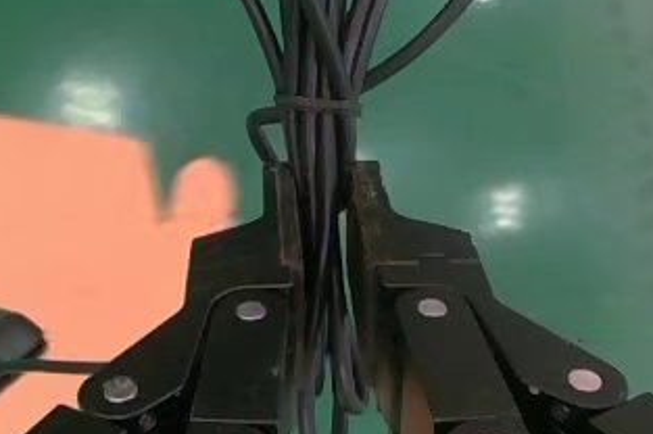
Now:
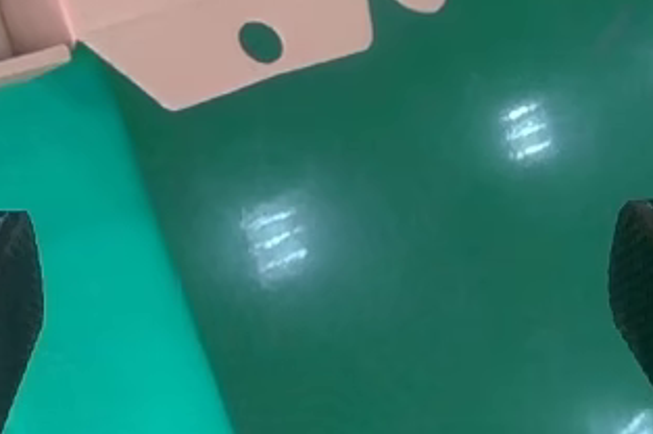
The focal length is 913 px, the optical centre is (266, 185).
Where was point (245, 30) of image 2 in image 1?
out of view
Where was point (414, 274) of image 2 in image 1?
out of view
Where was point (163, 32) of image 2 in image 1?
out of view
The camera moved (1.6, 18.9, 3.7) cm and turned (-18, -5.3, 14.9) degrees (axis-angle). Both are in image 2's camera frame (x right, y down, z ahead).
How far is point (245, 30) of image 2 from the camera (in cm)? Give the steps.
In image 1: out of view, so can't triangulate
Depth by eye ~ 45.7 cm
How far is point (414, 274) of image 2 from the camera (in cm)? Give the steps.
In image 1: out of view, so can't triangulate
Depth by eye ~ 61.3 cm
